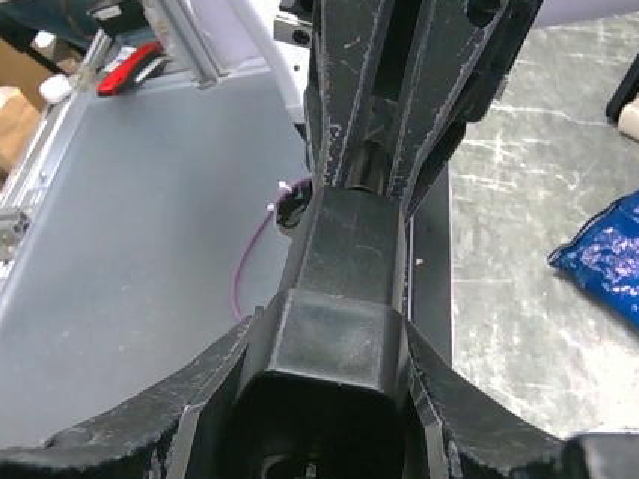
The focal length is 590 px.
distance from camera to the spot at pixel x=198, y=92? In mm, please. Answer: 854
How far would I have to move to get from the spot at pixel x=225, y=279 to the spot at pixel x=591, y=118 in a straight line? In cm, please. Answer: 42.2
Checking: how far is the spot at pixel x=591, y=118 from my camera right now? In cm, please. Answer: 61.2
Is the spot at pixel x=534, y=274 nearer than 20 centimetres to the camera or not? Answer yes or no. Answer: no
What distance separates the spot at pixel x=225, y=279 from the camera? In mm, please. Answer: 630
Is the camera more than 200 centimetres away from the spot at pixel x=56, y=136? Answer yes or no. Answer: no
